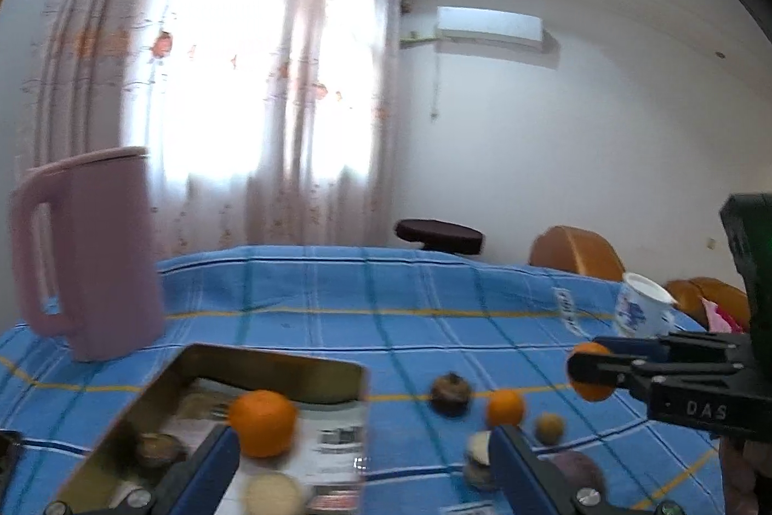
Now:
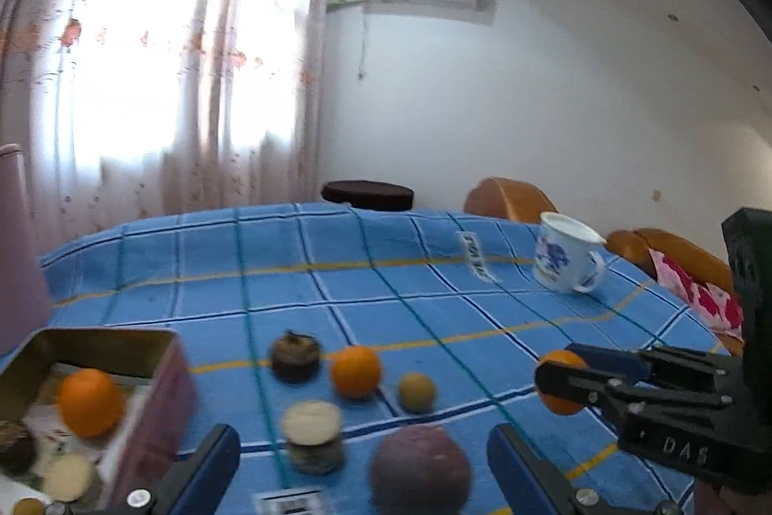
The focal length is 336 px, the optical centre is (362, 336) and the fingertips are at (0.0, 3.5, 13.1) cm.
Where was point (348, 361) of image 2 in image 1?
[503, 400]
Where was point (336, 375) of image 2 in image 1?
[492, 411]
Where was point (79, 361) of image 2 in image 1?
[226, 379]
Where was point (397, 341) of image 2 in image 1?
[524, 386]
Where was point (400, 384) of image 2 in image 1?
[537, 421]
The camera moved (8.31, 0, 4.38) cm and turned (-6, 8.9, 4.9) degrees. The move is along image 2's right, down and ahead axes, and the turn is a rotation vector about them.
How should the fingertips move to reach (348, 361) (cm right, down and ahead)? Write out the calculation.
In image 1: (503, 400)
Lens distortion: too large to triangulate
Estimated depth ~ 21.5 cm
Right of the camera = (x - centre x) * depth / focal length = (348 - 362) * 21.5 / 336 = -0.9 cm
Down from the camera = (y - centre y) * depth / focal length = (361 - 336) * 21.5 / 336 = 1.6 cm
Offset = (right, down, depth) - fingertips = (-0.9, 1.6, 21.5) - (0.0, 3.5, 13.1) = (-0.9, -1.9, 8.4) cm
Between the fingers? no
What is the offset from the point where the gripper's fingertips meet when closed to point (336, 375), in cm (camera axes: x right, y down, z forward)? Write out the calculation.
In image 1: (492, 411)
Lens distortion: too large to triangulate
Estimated depth ~ 21.4 cm
Right of the camera = (x - centre x) * depth / focal length = (336 - 362) * 21.4 / 336 = -1.7 cm
Down from the camera = (y - centre y) * depth / focal length = (375 - 336) * 21.4 / 336 = 2.5 cm
Offset = (right, down, depth) - fingertips = (-1.7, 2.5, 21.4) - (0.0, 3.5, 13.1) = (-1.7, -1.0, 8.3) cm
Between the fingers? no
